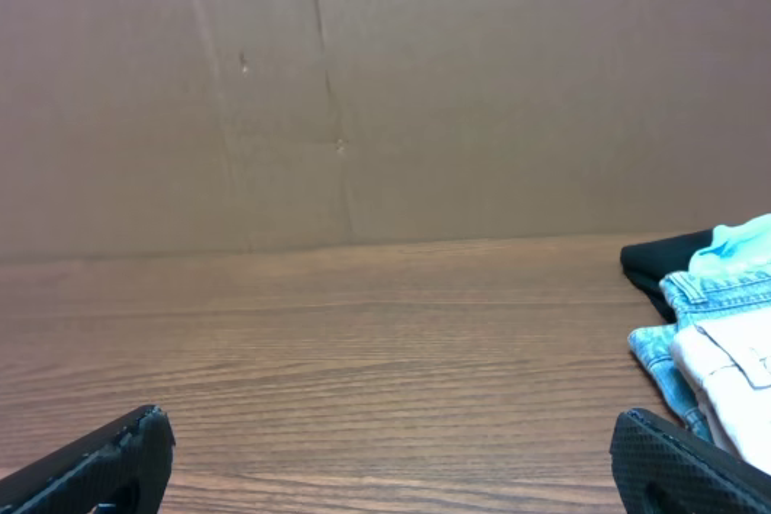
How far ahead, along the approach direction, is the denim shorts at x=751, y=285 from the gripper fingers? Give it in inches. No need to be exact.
10 in.
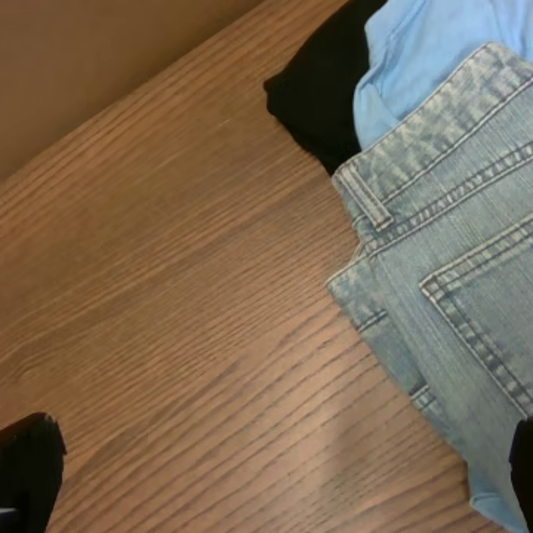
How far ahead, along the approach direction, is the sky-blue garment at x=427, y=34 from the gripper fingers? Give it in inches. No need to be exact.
11 in.
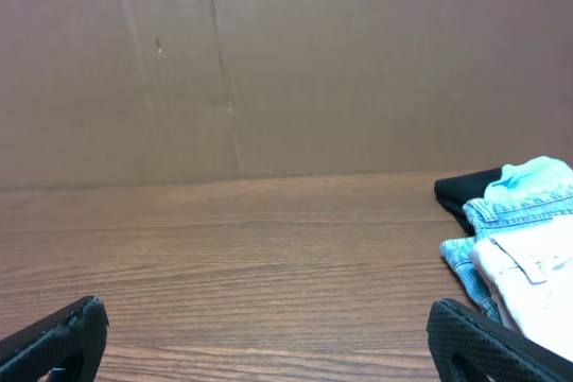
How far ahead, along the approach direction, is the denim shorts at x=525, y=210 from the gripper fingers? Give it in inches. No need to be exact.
10 in.
